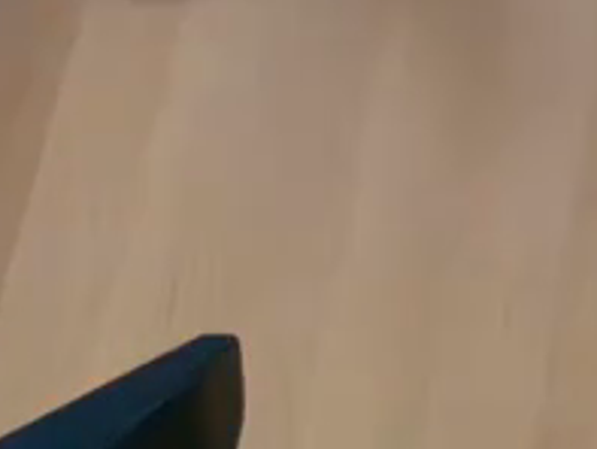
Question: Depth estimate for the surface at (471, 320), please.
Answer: 40.0 cm

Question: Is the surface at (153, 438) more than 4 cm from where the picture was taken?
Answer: yes

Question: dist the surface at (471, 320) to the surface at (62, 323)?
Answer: 17.4 cm

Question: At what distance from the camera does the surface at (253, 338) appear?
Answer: 42.0 cm

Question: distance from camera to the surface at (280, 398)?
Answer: 41.3 cm

